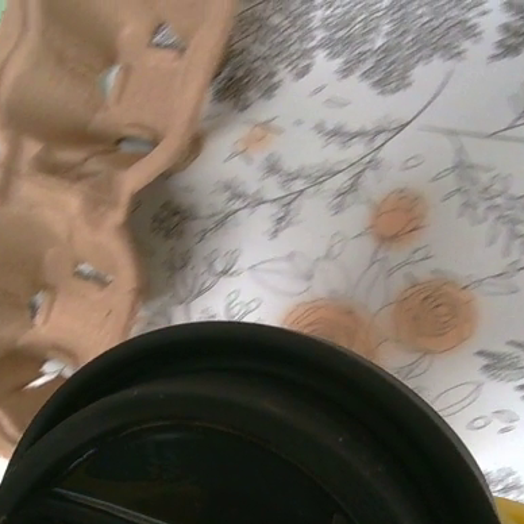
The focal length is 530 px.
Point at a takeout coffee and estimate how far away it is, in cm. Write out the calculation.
Pixel: (245, 513)
Edges: (0, 485), (485, 485)
Span in pixels = 485 - 0 = 485 px
Actual span: about 7.2 cm
Distance = focal length * actual span / span in pixels = 530 * 7.2 / 485 = 7.9 cm
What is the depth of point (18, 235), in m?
0.23
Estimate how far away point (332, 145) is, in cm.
20.7
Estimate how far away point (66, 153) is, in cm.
21.9
